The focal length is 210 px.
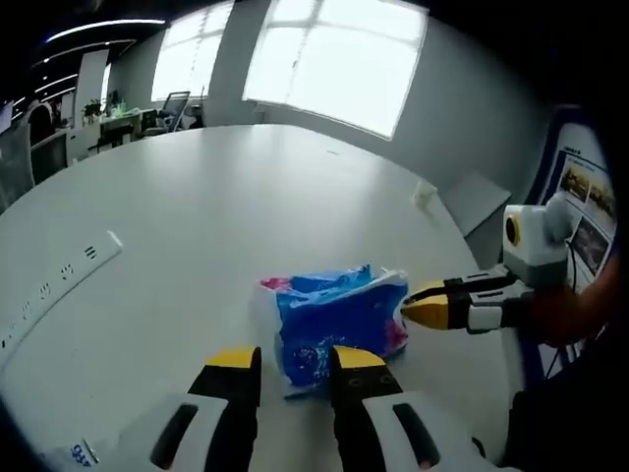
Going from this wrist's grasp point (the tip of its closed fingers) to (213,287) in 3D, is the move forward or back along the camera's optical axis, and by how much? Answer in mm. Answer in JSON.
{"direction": "forward", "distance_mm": 59}

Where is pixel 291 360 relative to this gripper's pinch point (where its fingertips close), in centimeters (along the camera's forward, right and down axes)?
(0.2, -0.8, 2.4)

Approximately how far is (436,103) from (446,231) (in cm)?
150.7

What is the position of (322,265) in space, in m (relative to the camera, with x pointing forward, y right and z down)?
(0.237, 0.017, 0.019)

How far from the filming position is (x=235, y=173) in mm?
383

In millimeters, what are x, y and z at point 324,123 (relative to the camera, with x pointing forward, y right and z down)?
(1703, 163, -1180)

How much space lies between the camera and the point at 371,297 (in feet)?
0.48

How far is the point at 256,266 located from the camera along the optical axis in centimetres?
21.5

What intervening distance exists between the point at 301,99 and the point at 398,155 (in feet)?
3.56

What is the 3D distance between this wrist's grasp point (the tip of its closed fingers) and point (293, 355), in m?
0.02

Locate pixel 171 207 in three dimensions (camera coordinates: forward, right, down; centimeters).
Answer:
(26.0, -20.3, -6.2)

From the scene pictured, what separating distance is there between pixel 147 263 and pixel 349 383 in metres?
0.23

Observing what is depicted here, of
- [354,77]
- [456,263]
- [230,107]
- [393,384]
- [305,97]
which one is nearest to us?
[393,384]

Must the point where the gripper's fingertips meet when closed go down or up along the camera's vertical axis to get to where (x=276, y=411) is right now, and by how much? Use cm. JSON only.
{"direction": "down", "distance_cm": 6.5}

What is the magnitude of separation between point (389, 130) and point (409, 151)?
263 millimetres

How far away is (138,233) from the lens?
20.8 centimetres

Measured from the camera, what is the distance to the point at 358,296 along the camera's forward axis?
0.472ft

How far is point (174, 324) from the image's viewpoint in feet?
0.47

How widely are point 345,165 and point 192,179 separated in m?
0.42

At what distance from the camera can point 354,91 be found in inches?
56.68

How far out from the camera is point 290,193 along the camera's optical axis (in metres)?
0.36

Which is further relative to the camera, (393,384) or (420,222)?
(420,222)

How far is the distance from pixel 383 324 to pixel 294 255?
0.13 meters

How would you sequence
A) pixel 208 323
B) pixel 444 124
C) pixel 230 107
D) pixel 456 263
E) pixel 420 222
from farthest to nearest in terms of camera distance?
pixel 230 107
pixel 444 124
pixel 420 222
pixel 456 263
pixel 208 323

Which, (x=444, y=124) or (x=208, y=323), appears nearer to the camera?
(x=208, y=323)

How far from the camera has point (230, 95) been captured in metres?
1.81

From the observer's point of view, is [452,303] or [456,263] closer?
[452,303]
